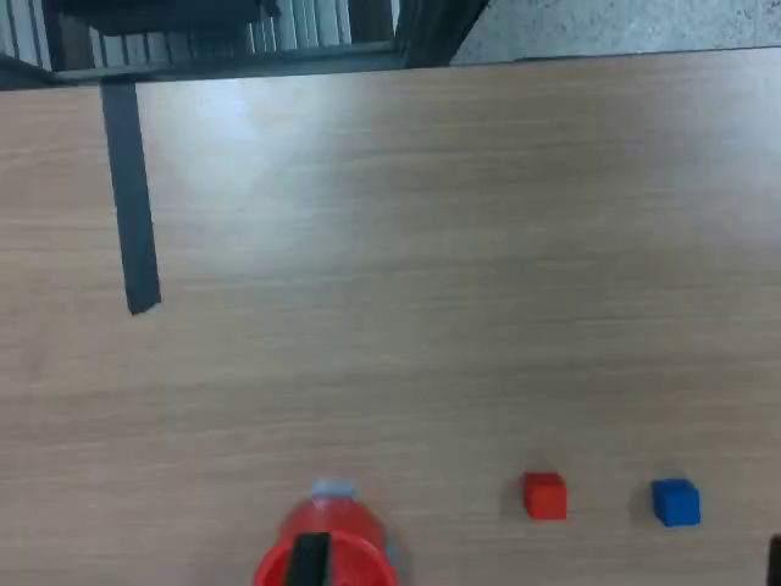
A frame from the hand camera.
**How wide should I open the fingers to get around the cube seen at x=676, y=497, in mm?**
32 millimeters.

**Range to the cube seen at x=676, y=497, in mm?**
534 millimeters.

